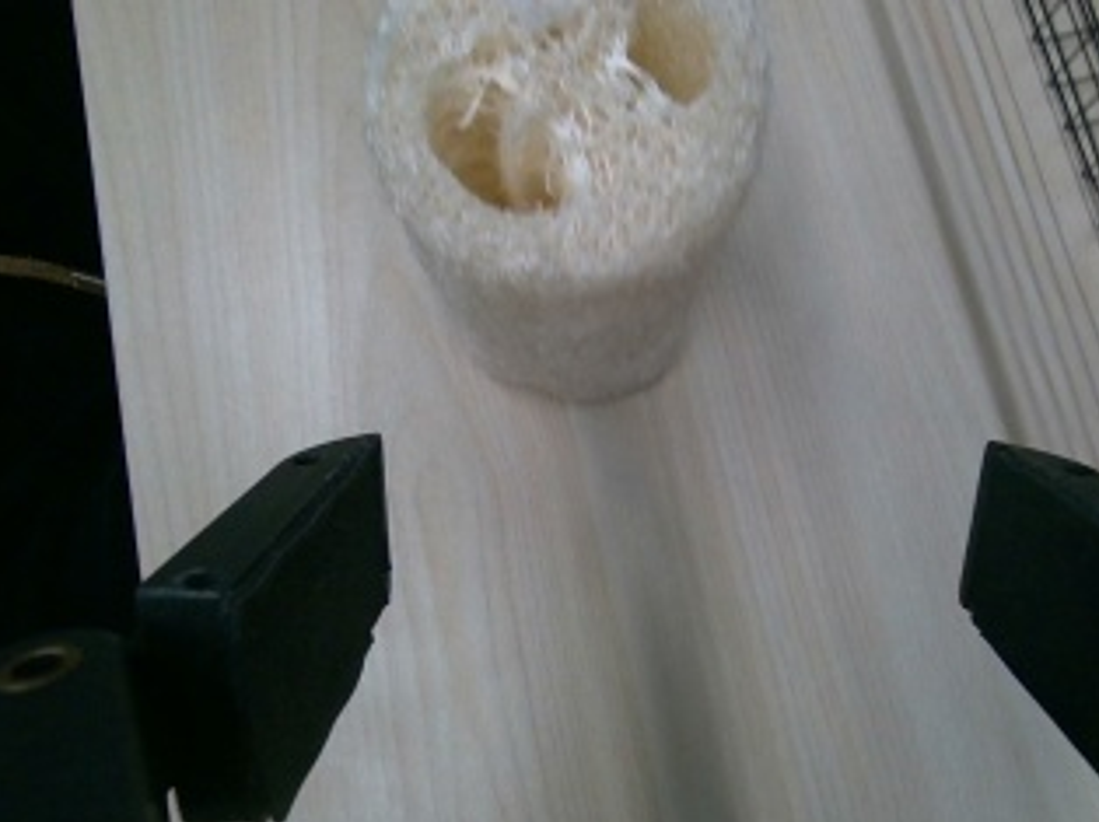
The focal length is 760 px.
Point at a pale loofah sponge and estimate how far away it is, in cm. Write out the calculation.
Location: (561, 113)
Edges: (390, 199), (740, 199)
Apparent span = 740 - 390 = 350 px
Actual span ≈ 5.2 cm
Distance from the camera = focal length * actual span / apparent span = 760 * 5.2 / 350 = 11.3 cm
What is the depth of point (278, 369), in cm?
18.8
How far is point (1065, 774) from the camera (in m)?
0.17
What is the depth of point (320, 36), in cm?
20.3
